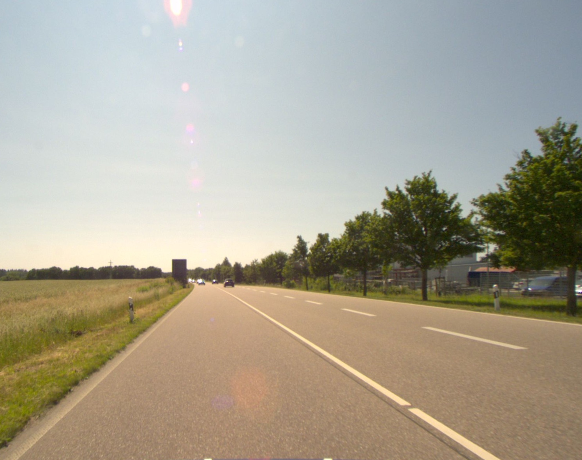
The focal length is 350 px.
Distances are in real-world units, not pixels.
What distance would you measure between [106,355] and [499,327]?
10908mm

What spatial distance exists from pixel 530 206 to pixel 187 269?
55.4 metres

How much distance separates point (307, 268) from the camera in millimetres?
56369

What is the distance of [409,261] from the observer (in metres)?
27.7

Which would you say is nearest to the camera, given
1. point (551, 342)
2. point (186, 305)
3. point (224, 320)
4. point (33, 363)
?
point (33, 363)

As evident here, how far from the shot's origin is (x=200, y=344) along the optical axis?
850 cm

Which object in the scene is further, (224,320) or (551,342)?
(224,320)

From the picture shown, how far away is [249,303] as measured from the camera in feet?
69.3

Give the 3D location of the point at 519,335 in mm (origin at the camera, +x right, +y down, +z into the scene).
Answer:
(5469, 2706, 10082)

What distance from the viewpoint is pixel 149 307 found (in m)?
19.6

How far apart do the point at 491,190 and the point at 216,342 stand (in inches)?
578

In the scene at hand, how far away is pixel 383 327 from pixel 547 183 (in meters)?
10.7

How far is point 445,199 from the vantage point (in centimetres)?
2645

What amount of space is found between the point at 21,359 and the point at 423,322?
11.8 meters

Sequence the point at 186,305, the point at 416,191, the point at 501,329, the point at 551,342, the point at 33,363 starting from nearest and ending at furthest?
the point at 33,363 < the point at 551,342 < the point at 501,329 < the point at 186,305 < the point at 416,191

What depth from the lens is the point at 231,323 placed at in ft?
40.2

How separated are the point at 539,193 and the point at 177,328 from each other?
16598 mm

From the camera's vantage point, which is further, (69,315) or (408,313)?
(408,313)

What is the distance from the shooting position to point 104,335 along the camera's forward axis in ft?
31.2

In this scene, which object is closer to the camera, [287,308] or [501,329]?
[501,329]

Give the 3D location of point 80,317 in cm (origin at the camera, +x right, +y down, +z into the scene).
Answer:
(-838, 339, 1233)

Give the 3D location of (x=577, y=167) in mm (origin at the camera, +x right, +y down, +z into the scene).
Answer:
(11041, -2236, 17943)

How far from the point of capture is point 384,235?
26.8m
